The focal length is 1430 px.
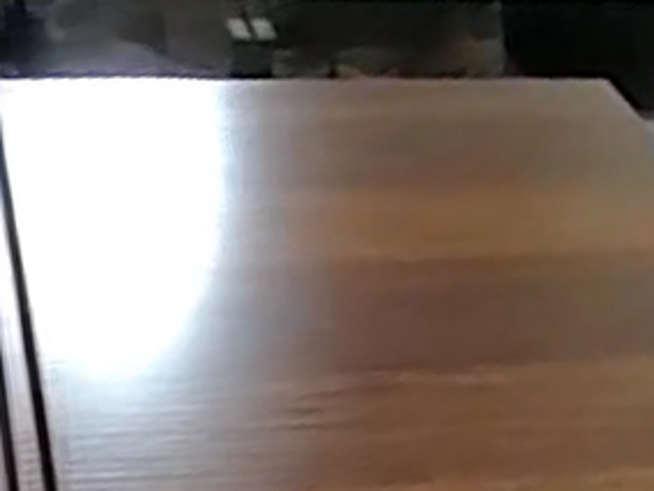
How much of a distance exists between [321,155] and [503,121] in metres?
0.11

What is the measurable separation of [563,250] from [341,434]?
183 mm

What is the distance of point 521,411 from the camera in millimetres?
553

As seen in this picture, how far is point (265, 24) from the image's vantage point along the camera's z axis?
1337 mm

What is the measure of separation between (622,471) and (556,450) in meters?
0.03

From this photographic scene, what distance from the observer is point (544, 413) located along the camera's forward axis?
555mm

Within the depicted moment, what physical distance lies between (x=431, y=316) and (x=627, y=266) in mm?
109

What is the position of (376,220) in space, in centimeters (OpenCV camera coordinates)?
(2.3, -1.2, 67.3)

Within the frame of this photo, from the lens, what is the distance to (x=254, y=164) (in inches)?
27.56

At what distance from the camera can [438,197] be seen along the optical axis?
0.69 meters

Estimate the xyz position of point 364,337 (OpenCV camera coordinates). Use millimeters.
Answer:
(15, 38, 589)

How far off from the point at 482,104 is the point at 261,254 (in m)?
0.20

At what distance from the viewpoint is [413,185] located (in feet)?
2.29

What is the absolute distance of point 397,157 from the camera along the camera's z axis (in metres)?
0.72

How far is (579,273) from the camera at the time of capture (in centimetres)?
66.1

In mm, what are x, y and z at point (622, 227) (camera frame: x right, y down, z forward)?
(140, -9, 691)

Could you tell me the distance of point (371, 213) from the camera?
0.68m
